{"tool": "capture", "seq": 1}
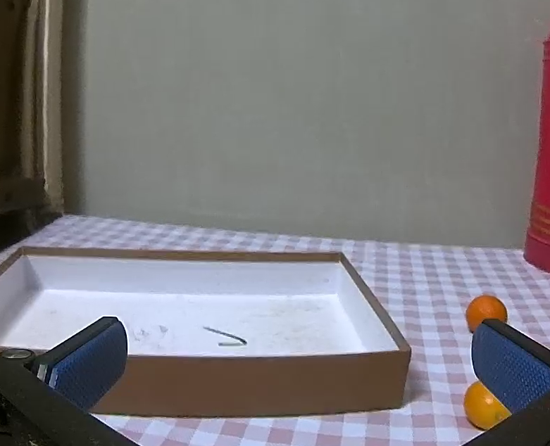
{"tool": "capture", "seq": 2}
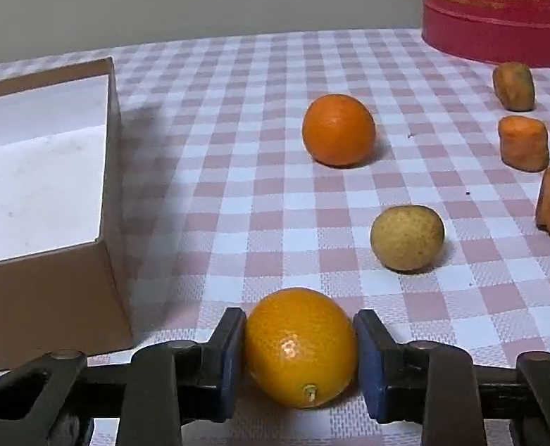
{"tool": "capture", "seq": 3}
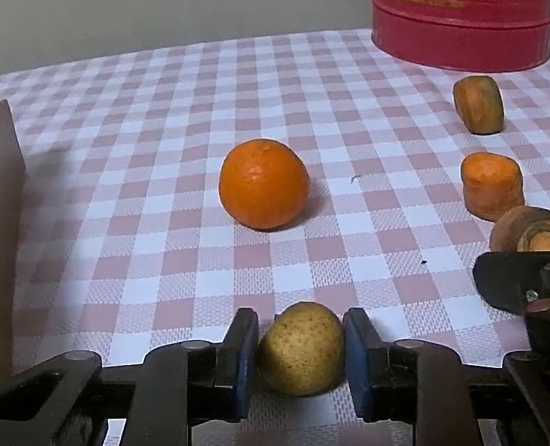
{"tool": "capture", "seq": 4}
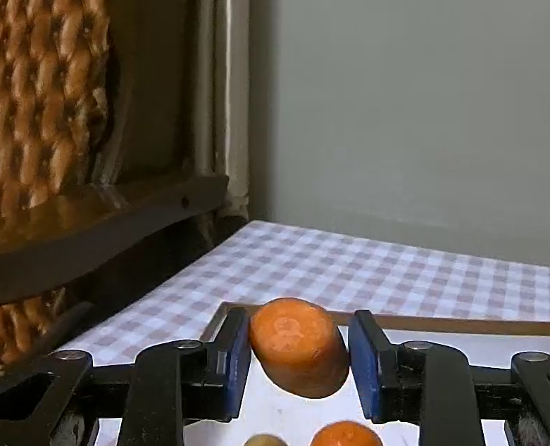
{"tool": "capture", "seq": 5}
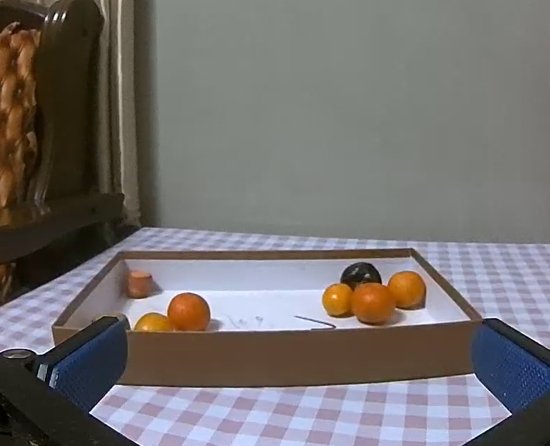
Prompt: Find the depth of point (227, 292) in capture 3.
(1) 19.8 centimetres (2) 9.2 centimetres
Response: 1

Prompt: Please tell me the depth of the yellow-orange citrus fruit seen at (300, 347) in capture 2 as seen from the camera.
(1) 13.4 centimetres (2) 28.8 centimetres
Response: 1

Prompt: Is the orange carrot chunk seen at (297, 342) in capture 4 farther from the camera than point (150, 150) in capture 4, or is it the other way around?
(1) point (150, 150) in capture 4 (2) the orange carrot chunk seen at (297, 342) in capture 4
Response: 1

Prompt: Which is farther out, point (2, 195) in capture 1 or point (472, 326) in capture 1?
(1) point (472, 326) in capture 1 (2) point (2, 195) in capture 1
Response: 2

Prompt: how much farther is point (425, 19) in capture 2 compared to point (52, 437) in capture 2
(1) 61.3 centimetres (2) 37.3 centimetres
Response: 2

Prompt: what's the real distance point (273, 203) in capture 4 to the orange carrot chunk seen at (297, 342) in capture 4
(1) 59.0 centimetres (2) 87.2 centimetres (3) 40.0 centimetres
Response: 1

